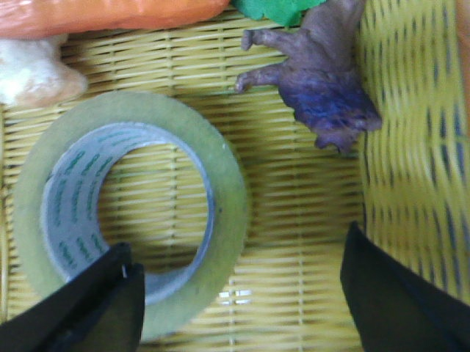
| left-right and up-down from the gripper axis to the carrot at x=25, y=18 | Left: 97 millimetres; up: 76 millimetres. |
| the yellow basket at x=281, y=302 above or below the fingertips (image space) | Below. |
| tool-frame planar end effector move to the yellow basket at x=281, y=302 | Right: 24 millimetres; down: 72 millimetres. |
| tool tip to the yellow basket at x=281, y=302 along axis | 67 millimetres. |
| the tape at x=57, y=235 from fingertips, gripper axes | Left: 87 millimetres; down: 20 millimetres; forward: 53 millimetres. |
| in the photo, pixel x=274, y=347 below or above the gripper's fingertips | Below. |
